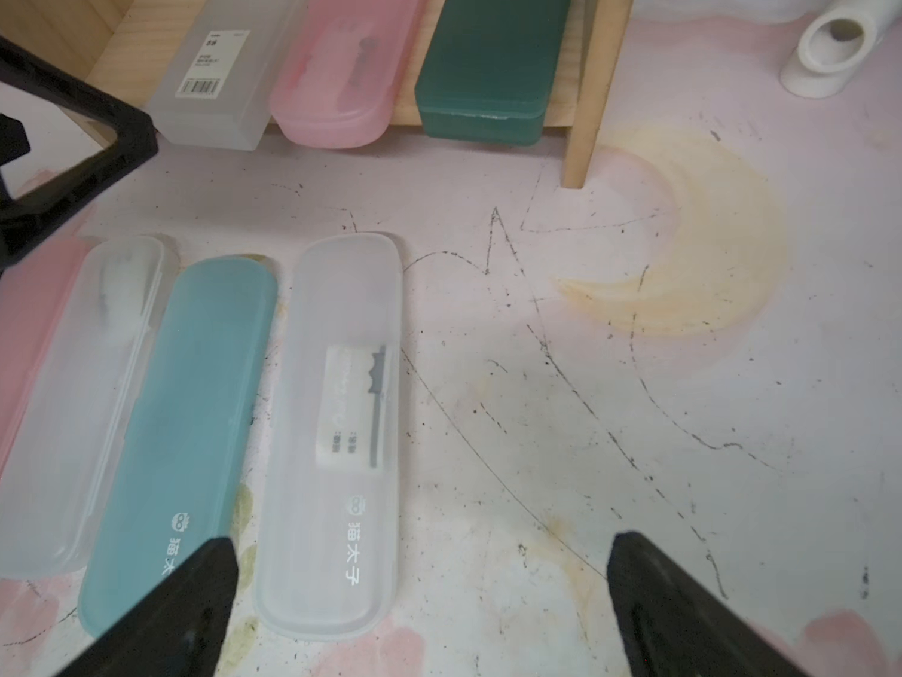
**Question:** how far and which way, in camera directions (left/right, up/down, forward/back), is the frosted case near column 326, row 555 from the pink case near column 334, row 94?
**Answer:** left: 0.0 cm; down: 23.7 cm; back: 2.1 cm

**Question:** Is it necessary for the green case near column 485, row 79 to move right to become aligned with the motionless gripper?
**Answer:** no

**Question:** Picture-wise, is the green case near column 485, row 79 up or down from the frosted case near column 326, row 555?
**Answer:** up

